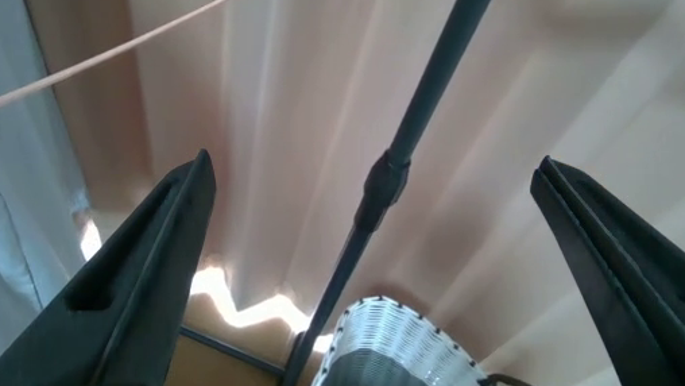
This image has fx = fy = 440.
Compared with point (409, 45), point (236, 254) is farther from the lens by 46 cm.
Compared with point (209, 56), point (295, 289) is farther from the lens by 45 cm.
The camera sees point (314, 292) at a depth of 105 cm.
The Euclidean distance from point (236, 254) to point (295, 289) measures 18 cm.
Point (205, 358) and point (409, 45) sit about 82 cm from each other.
From where the picture was taken, point (205, 358) is about 99 cm away.
By my estimate, point (256, 385) is 98 cm from the camera.
